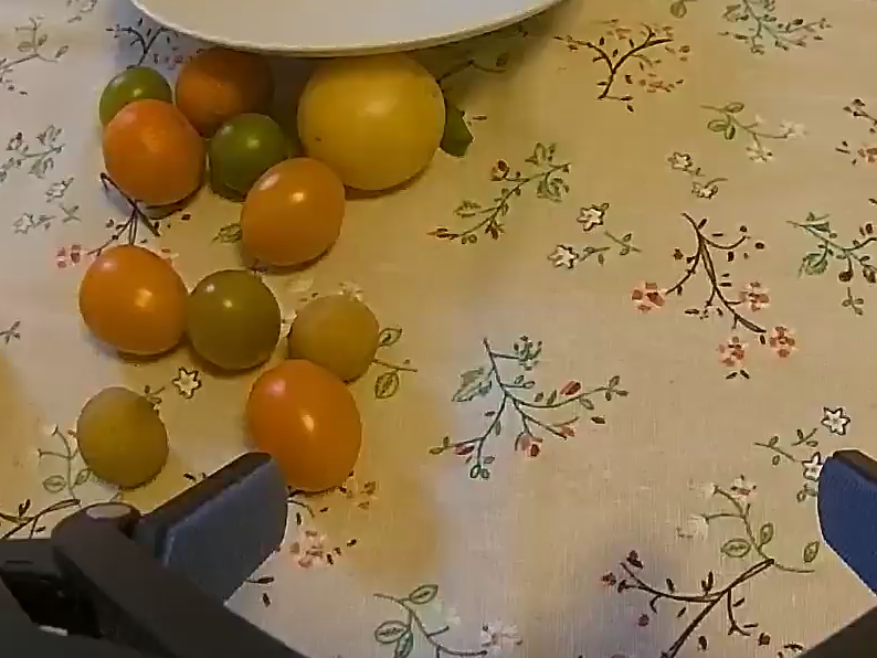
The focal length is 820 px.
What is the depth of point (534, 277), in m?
0.258
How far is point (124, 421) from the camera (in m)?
0.201
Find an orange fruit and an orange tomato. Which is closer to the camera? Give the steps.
Orange fruit: pixel (150, 144), depth ~ 24.7 cm
Orange tomato: pixel (304, 423), depth ~ 20.4 cm
Compare the depths: 20.4 < 24.7
Answer: orange tomato
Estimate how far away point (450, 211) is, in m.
0.279
